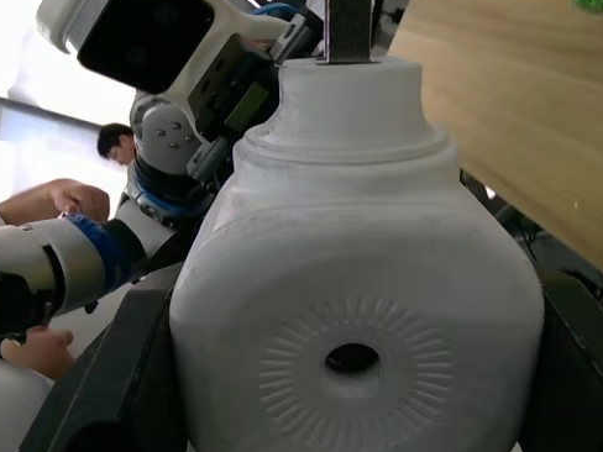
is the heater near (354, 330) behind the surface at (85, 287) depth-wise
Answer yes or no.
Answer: No.
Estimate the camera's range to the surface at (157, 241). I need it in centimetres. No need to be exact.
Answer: Maybe 35 centimetres.
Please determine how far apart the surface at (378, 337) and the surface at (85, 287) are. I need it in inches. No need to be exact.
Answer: I'd say 11 inches.
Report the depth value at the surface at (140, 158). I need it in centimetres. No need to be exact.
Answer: I'd say 31 centimetres.
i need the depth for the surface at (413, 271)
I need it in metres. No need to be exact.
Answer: Estimated at 0.07 metres.
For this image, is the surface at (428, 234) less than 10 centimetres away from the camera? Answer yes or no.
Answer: Yes.
